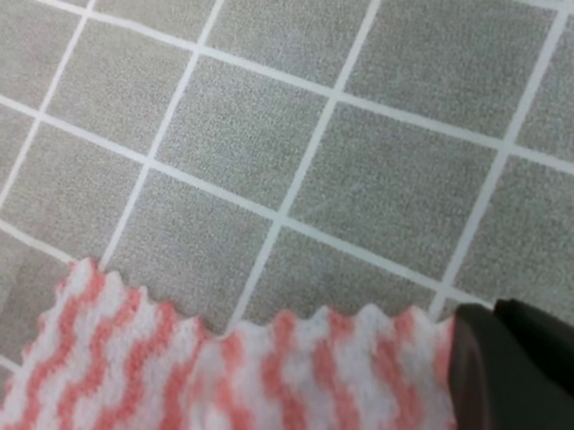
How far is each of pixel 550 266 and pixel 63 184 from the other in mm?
144

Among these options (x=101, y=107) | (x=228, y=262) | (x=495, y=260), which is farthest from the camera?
(x=101, y=107)

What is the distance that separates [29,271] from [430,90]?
134 millimetres

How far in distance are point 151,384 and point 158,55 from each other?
0.101m

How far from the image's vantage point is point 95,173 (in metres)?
0.174

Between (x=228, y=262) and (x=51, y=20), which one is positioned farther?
(x=51, y=20)

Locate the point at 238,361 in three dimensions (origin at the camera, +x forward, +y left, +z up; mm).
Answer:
(150, 11, -36)

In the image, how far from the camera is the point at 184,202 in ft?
0.534

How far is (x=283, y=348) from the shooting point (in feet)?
0.480

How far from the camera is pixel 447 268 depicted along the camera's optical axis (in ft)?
0.447

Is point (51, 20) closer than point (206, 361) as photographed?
No

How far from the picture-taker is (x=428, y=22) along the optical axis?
0.147 meters

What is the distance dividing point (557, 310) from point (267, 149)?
0.278ft

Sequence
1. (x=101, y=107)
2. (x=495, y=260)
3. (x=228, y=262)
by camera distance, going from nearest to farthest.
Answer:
(x=495, y=260)
(x=228, y=262)
(x=101, y=107)

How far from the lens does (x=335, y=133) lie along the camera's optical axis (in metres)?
0.151

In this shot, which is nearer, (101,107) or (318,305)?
(318,305)

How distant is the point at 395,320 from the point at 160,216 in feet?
0.247

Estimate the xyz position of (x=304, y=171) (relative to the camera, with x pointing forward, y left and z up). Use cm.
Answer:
(15.2, -0.7, 1.7)

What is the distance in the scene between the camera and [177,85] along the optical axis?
0.556ft

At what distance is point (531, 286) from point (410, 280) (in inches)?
1.09

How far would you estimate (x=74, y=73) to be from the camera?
0.599ft

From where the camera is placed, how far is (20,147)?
18.6 cm

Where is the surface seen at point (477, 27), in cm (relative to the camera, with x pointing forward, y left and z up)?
(14.2, -5.2, 5.3)
